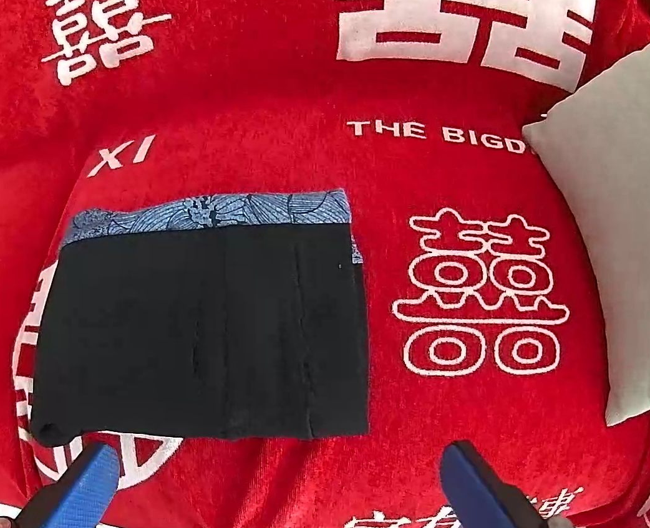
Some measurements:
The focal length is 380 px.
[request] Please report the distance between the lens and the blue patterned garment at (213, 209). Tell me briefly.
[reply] About 30.1 cm from the camera.
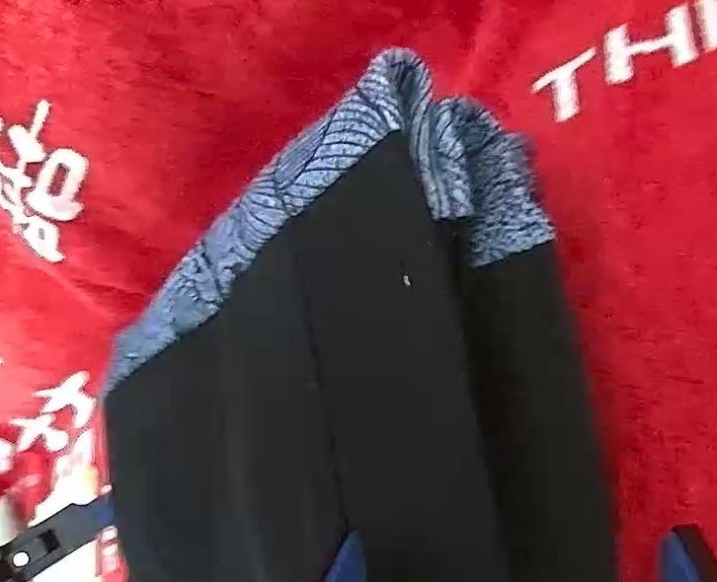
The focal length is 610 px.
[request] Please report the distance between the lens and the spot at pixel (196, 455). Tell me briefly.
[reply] About 21.8 cm from the camera.
